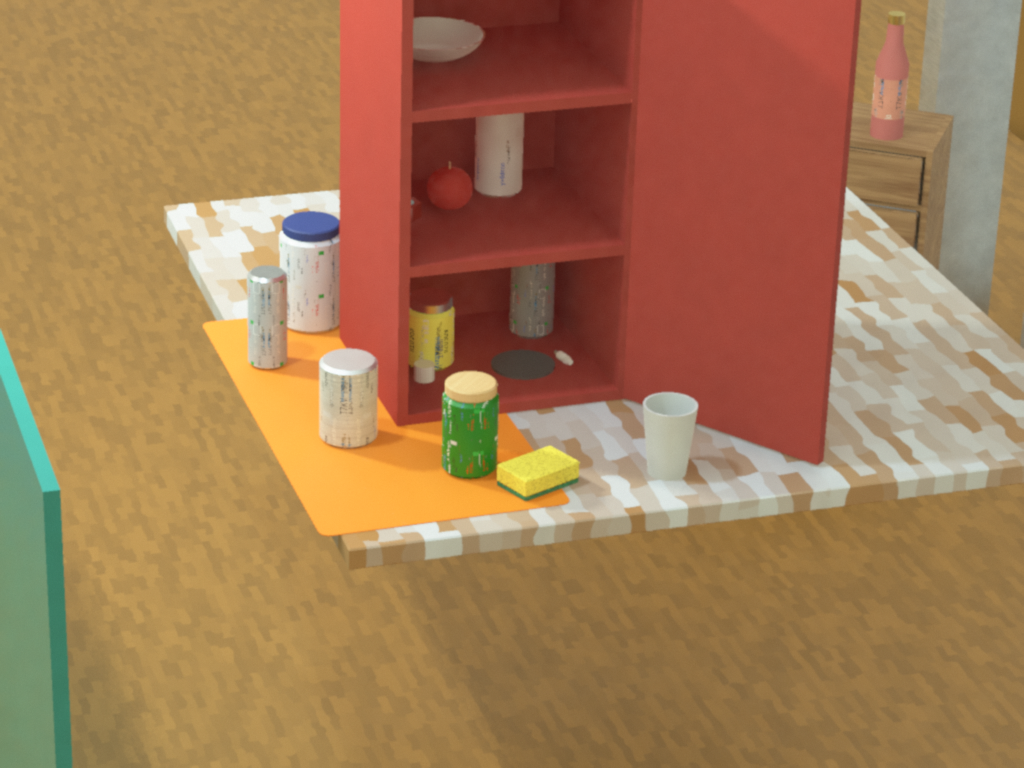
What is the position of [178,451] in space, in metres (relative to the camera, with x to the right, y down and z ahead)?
(-0.604, 0.122, 5.295)

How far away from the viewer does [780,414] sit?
3723mm

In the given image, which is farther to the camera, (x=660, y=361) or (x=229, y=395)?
(x=229, y=395)

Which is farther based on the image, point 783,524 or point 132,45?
point 132,45

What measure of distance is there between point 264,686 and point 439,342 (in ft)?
3.028

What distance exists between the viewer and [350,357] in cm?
371.3

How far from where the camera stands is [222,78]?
7077 millimetres

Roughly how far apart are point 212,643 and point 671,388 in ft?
3.889

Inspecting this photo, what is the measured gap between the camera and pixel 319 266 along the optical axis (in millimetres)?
3989

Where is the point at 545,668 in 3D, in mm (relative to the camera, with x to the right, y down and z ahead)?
(53, 452, 4651)

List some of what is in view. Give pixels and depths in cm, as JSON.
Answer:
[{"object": "can", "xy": [348, 398], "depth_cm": 369.0}, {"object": "jar", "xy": [431, 327], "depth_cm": 386.9}]

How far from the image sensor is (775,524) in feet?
16.756

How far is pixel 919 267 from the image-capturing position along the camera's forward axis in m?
4.308

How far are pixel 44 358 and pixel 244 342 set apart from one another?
5.618 feet

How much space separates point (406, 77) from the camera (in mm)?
3581

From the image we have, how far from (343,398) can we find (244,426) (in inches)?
67.99

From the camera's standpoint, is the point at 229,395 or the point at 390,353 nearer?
the point at 390,353

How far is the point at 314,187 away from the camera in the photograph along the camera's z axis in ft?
21.196
